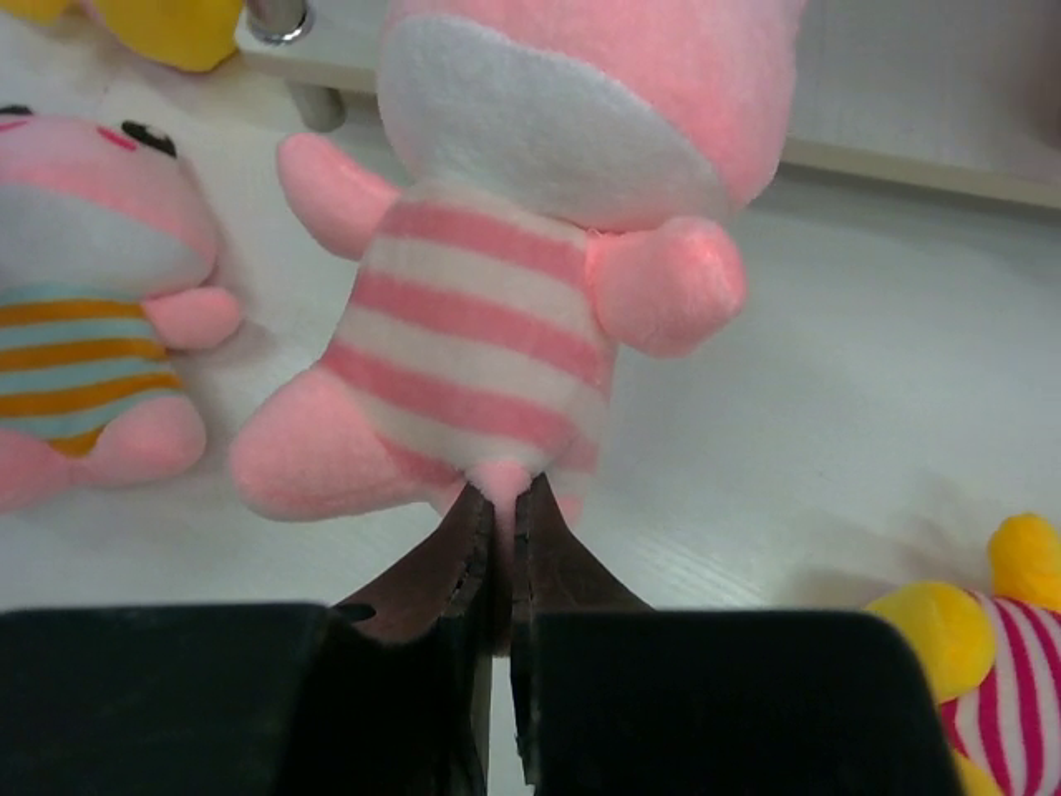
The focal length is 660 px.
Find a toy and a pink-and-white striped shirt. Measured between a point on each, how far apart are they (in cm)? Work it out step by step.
Toy: pixel (108, 232), depth ≈ 26.9 cm
Pink-and-white striped shirt: pixel (473, 352), depth ≈ 14.4 cm
Difference across the image ≈ 17.4 cm
Depth difference = 26.9 − 14.4 = 12.5 cm
Distance = √(difference across the image² + depth difference²) = √(17.4² + 12.5²) = 21.4 cm
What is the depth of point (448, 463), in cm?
14.6
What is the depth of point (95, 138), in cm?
27.5
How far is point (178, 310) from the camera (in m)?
0.297
